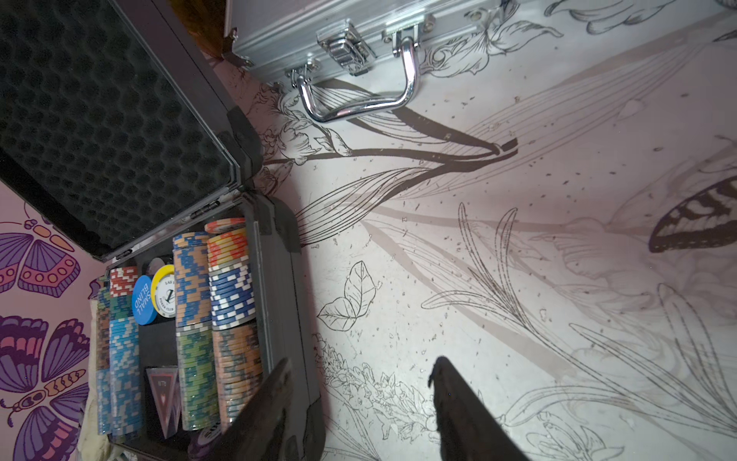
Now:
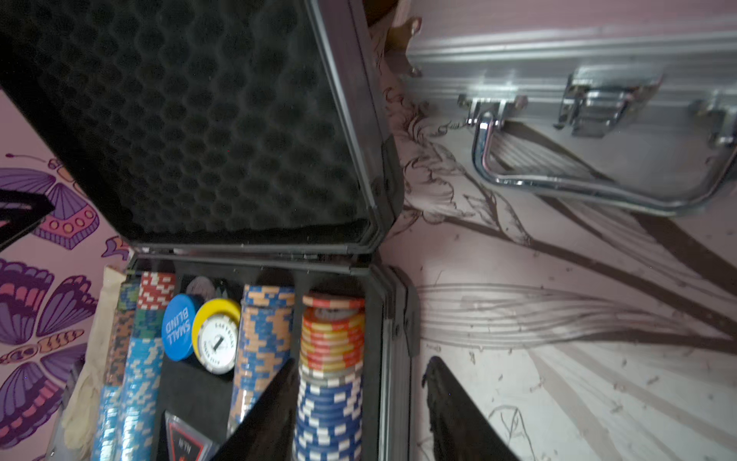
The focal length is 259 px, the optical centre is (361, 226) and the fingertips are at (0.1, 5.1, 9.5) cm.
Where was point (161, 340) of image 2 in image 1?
[133, 317]
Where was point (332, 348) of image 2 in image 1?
[222, 249]
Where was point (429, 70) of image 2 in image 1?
[254, 58]
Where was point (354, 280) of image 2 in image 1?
[237, 208]
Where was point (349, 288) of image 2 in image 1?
[235, 215]
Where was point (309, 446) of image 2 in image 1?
[217, 312]
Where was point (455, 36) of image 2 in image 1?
[254, 31]
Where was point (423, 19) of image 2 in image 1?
[238, 28]
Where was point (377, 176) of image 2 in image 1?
[224, 131]
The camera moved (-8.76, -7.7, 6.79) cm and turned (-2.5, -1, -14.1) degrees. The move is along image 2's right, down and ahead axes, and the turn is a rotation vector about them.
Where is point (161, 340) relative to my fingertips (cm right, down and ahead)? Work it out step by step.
Same point in image 1: (133, 317)
Lens distortion: small
Corrected for the turn = (133, 317) rotated by (2.5, 1, 14.1) degrees = (129, 247)
Disparity in y = 247 - 340 = -93 px
Pixels from centre = 247 - 226 = 21 px
Depth = (focal length * move down - pixels from centre * move ahead) / disparity = (259 * (-7.7) - 21 * 6.79) / (-93) = (-1994.3 - 142.59) / (-93) = -2136.89 / (-93) = 23.0 cm
Right of the camera ≈ -17.9 cm
Down from the camera ≈ 9.5 cm
Offset = (right, down, depth) - fingertips = (-17.9, 9.5, 23.0) - (0.1, 5.1, 9.5) = (-18.0, 4.4, 13.5) cm
Between the fingers? no
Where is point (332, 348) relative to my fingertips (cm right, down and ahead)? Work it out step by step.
Same point in image 1: (222, 249)
Lens distortion: small
Corrected for the turn = (222, 249) rotated by (2.5, 1, 14.1) degrees = (228, 204)
Disparity in y = 204 - 348 = -144 px
Pixels from centre = 204 - 226 = -22 px
Depth = (focal length * move down - pixels from centre * move ahead) / disparity = (259 * (-7.7) - (-22) * 6.79) / (-144) = (-1994.3 - (-149.38)) / (-144) = -1844.92 / (-144) = 12.8 cm
Right of the camera ≈ -1.5 cm
Down from the camera ≈ 5.6 cm
Offset = (right, down, depth) - fingertips = (-1.5, 5.6, 12.8) - (0.1, 5.1, 9.5) = (-1.6, 0.5, 3.3) cm
Between the fingers? no
